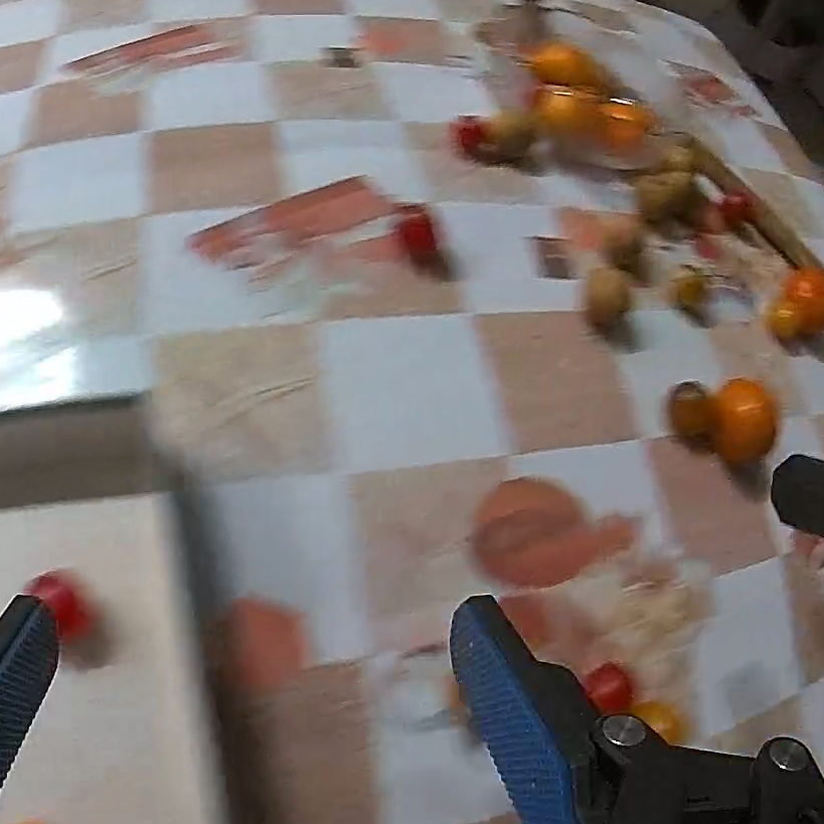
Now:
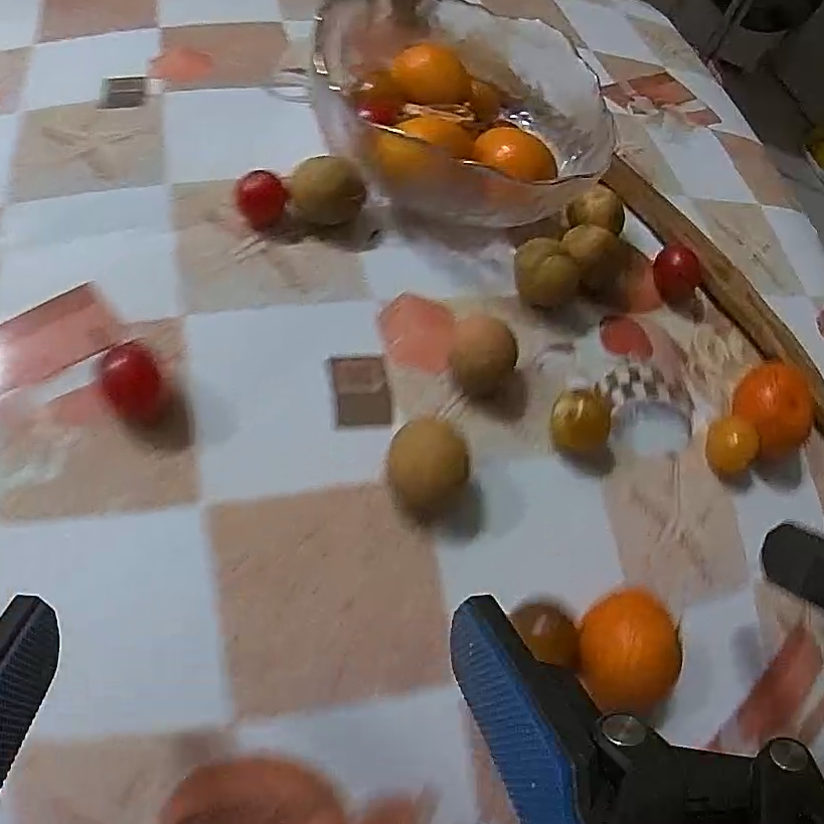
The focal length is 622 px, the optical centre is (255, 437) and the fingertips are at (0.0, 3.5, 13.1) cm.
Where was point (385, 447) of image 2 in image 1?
[577, 288]
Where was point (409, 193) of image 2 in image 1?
[564, 143]
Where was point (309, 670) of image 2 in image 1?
[553, 422]
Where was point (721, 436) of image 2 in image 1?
[776, 312]
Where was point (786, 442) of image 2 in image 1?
[820, 318]
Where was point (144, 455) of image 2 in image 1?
[424, 282]
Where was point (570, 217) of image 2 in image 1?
[664, 166]
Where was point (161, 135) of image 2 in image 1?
[379, 88]
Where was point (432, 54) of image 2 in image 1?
[566, 53]
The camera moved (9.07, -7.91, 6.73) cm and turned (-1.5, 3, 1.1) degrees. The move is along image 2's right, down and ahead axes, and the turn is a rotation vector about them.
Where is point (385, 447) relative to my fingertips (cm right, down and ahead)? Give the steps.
Same point in image 1: (577, 288)
Lens distortion: too large to triangulate
Depth by eye ≈ 19.0 cm
Right of the camera = (x - centre x) · depth / focal length = (385 - 255) · 19.0 / 622 = 4.0 cm
Down from the camera = (y - centre y) · depth / focal length = (447 - 437) · 19.0 / 622 = 0.3 cm
From the fingertips = (right, down, depth) - fingertips = (4.0, 0.3, 19.0) - (0.0, 3.5, 13.1) = (4.0, -3.2, 5.9) cm
Between the fingers? no
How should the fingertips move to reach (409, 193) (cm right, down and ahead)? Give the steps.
Same point in image 1: (564, 143)
Lens distortion: too large to triangulate
Depth by eye ≈ 20.6 cm
Right of the camera ≈ 5.6 cm
Down from the camera ≈ -8.7 cm
From the fingertips = (right, down, depth) - fingertips = (5.6, -8.7, 20.6) - (0.0, 3.5, 13.1) = (5.6, -12.2, 7.5) cm
Between the fingers? no
